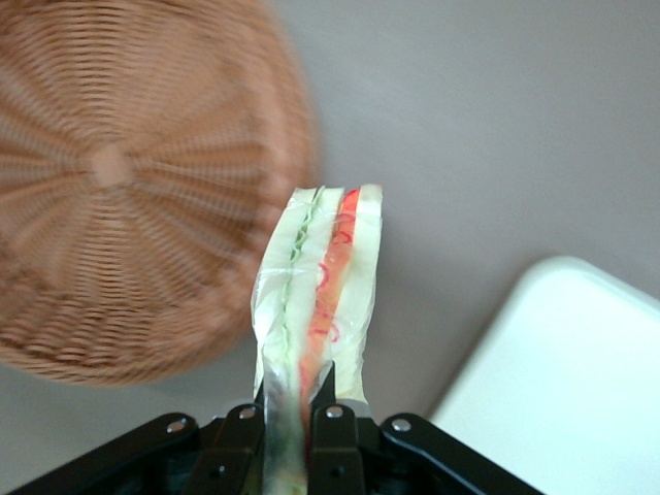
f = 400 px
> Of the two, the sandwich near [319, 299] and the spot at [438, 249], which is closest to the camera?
sandwich near [319, 299]
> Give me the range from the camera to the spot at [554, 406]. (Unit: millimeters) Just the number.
314
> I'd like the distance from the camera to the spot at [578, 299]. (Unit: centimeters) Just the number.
29.6
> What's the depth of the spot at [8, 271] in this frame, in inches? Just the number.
11.6
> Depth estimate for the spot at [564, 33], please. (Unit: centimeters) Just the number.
26.2
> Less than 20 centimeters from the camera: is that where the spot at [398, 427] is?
yes
